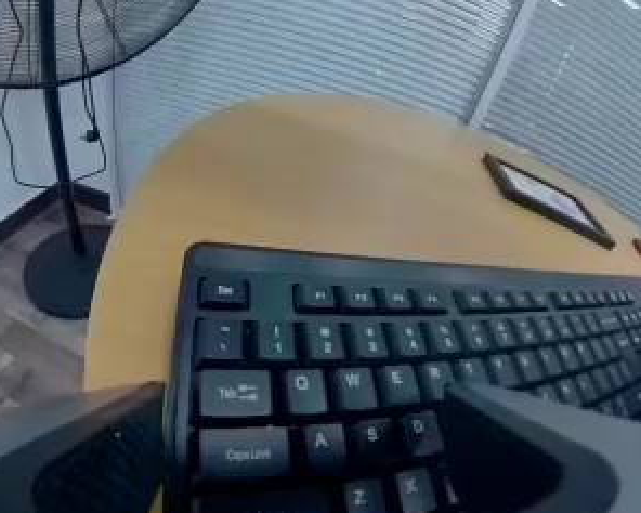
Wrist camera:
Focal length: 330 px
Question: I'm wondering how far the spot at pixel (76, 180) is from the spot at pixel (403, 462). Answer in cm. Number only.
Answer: 143.1

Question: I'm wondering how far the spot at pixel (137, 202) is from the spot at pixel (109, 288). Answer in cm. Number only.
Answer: 7.4

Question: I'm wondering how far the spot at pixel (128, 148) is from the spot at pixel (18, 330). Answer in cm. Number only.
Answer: 69.1

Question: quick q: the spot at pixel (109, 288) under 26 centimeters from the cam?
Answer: yes

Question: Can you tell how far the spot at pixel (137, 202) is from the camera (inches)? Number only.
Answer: 7.5

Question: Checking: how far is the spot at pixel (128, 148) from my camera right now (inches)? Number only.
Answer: 39.2

